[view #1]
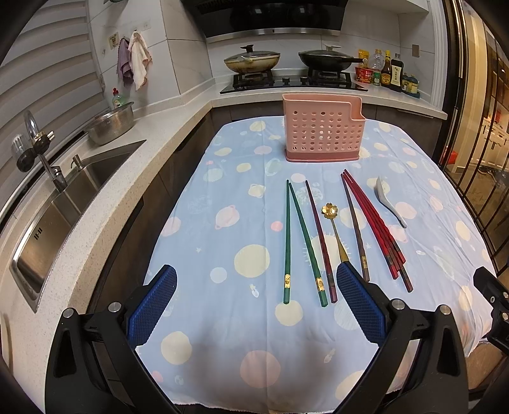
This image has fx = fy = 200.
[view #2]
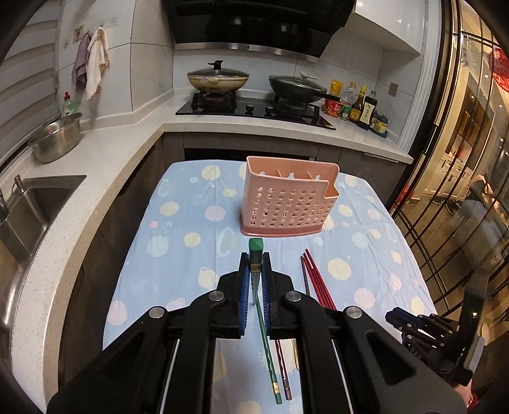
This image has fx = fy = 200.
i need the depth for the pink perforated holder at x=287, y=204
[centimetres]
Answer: about 34.6 cm
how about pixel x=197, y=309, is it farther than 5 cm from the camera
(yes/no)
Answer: yes
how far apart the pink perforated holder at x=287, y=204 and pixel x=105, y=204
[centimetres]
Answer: about 38.8 cm
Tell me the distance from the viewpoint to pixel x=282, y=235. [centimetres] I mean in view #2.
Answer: about 40.2 cm
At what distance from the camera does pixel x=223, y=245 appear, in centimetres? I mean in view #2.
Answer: about 36.6 cm
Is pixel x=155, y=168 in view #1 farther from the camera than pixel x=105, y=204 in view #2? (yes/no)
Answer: yes
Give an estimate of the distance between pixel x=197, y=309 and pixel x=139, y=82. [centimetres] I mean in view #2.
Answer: about 90.8 cm
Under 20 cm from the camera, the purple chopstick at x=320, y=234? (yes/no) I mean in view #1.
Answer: no
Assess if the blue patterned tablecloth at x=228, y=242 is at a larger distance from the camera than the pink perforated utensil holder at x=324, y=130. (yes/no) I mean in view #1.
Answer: no
